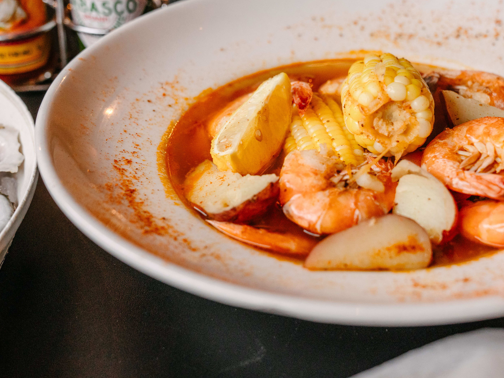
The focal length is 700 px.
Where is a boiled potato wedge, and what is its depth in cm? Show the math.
Pixel: (374, 246)
Edge pixels: (309, 254), (429, 239)
Size in pixels = √((429 − 309)² + (254 − 239)²) = 121 px
Physical size ≈ 5.0 cm
Depth = focal length × physical size ÷ size in pixels = 700 × 5.0 ÷ 121 = 28.9 cm
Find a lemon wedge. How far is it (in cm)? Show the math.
Pixel: (255, 129)
Edge pixels: (225, 170), (288, 78)
Size in pixels = √((288 − 225)² + (170 − 78)²) = 112 px
Physical size ≈ 5.6 cm
Depth = focal length × physical size ÷ size in pixels = 700 × 5.6 ÷ 112 = 35.0 cm
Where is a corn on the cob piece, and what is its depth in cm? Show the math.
Pixel: (388, 106)
Edge pixels: (365, 57), (408, 151)
Size in pixels = √((408 − 365)² + (151 − 57)²) = 103 px
Physical size ≈ 5.1 cm
Depth = focal length × physical size ÷ size in pixels = 700 × 5.1 ÷ 103 = 34.7 cm
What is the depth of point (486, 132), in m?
0.332
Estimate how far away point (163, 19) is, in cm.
39.6
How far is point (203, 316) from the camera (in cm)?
29.1
